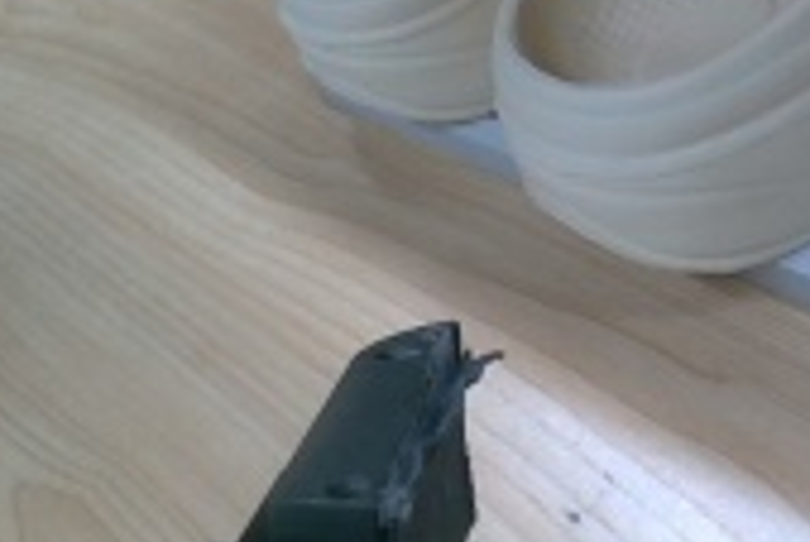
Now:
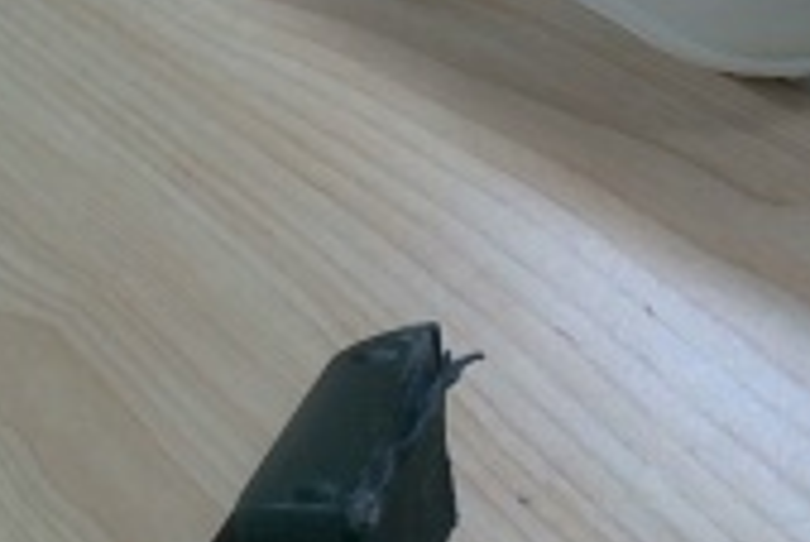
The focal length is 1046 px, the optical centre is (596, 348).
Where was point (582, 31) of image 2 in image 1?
[551, 228]
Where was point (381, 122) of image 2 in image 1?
[375, 310]
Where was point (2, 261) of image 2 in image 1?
[36, 438]
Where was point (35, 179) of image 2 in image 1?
[69, 364]
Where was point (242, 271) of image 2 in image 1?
[251, 445]
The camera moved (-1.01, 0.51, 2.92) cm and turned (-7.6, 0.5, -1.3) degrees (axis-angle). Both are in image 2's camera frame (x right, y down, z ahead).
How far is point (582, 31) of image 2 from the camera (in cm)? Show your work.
In image 1: (551, 228)
Lens distortion: small
Corrected for the turn = (551, 228) rotated by (7.6, -0.5, 1.3) degrees = (545, 83)
Parallax in y = 83 - 31 = 52 px
Pixels from centre = 83 - 348 = -265 px
Depth = (focal length · move down - pixels from centre · move ahead) / parallax = (1046 · 0.51 - (-265) · 2.92) / 52 = (533.46 - (-773.8)) / 52 = 1307.26 / 52 = 25.1 cm
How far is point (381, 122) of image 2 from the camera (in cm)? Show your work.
In image 1: (375, 310)
Lens distortion: small
Corrected for the turn = (375, 310) rotated by (7.6, -0.5, 1.3) degrees = (365, 164)
Parallax in y = 164 - 122 = 42 px
Pixels from centre = 164 - 348 = -184 px
Depth = (focal length · move down - pixels from centre · move ahead) / parallax = (1046 · 0.51 - (-184) · 2.92) / 42 = (533.46 - (-537.28)) / 42 = 1070.74 / 42 = 25.5 cm
